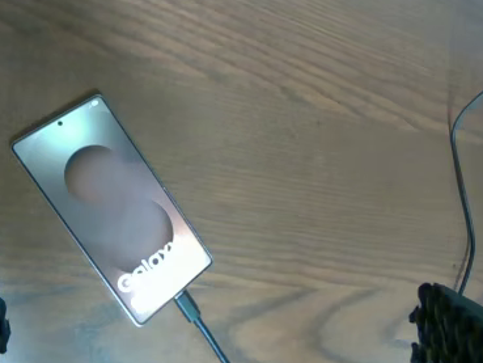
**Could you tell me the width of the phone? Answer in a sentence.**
The physical width of the phone comes out to 77 millimetres.

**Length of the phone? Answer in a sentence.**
In the real world, the longest dimension of the phone is about 163 millimetres.

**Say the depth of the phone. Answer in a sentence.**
The z-distance from the camera to the phone is 327 millimetres.

